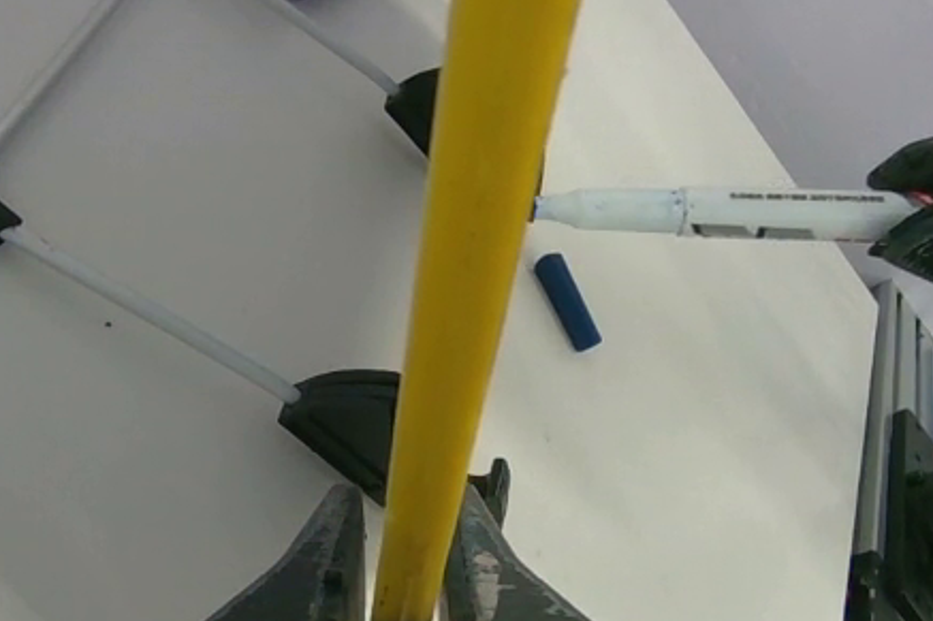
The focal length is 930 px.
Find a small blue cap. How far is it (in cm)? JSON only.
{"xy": [571, 301], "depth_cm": 38.3}
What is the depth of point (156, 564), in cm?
21.3
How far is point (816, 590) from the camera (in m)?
0.440
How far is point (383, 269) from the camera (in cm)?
31.8
